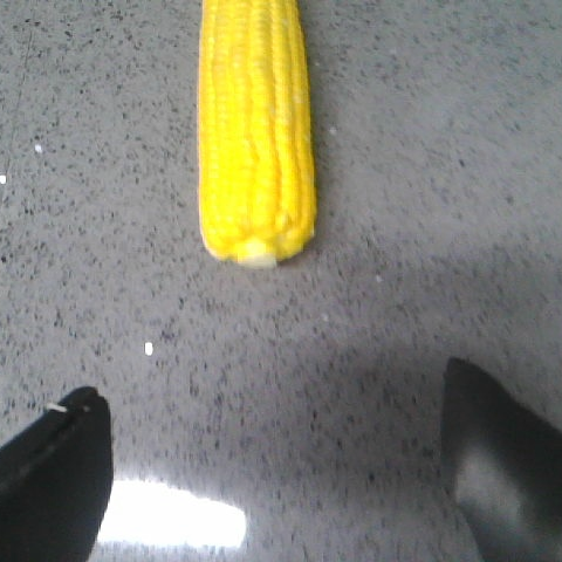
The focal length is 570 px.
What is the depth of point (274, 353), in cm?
25.7
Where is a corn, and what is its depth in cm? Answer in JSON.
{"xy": [258, 199], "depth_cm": 22.4}
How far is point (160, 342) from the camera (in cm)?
25.8
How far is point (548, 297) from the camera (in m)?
0.264
